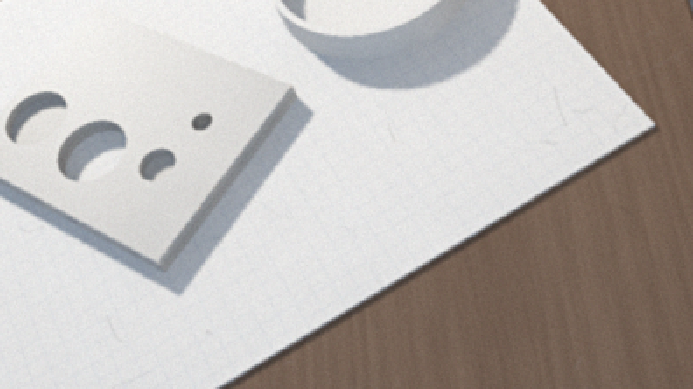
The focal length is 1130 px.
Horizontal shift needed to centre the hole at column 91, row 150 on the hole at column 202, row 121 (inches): 2.3
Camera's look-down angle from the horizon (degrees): 55
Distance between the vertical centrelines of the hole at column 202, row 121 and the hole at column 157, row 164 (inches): 1.2
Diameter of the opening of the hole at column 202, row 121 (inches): 0.4
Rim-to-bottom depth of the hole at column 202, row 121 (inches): 0.3
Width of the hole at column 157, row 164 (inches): 0.8
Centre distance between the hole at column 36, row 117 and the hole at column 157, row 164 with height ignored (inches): 3.3
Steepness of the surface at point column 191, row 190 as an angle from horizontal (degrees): 0
